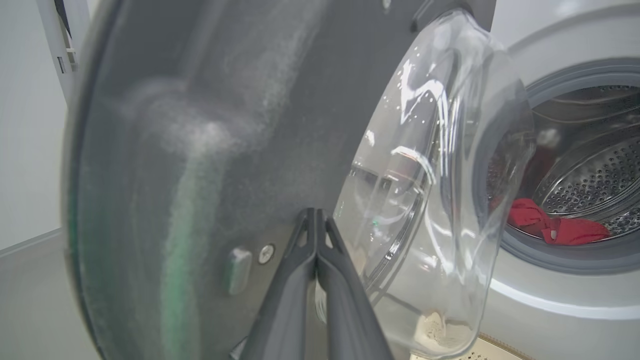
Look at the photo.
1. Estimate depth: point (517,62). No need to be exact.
approx. 13 in
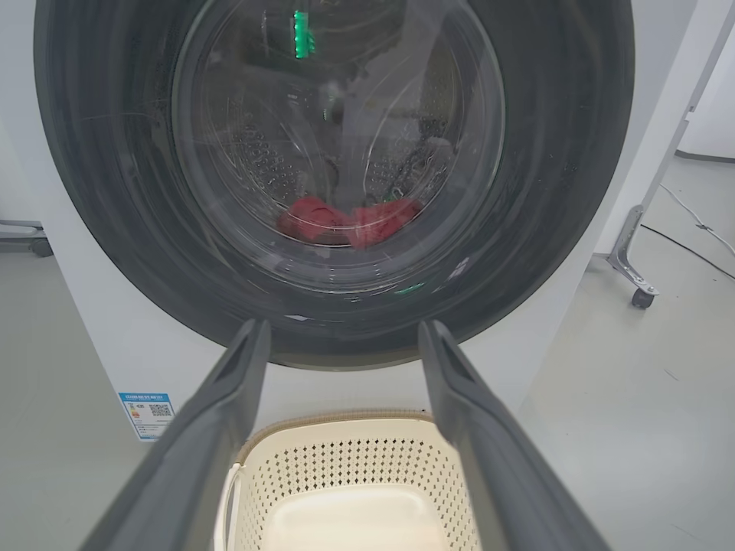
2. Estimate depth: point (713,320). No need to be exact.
approx. 39 in
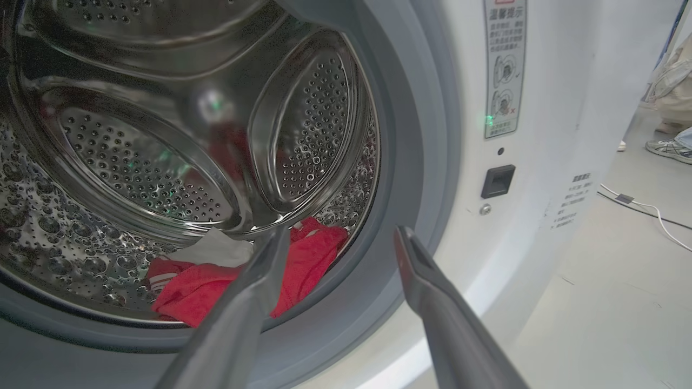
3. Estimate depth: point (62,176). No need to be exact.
approx. 12 in
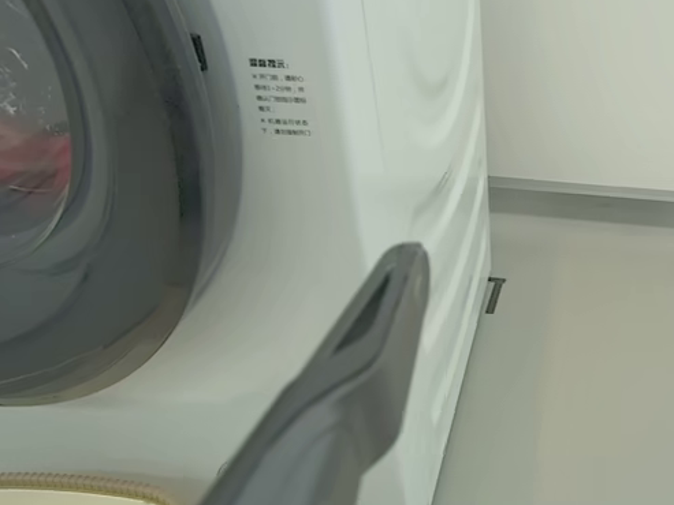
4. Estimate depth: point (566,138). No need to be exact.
approx. 37 in
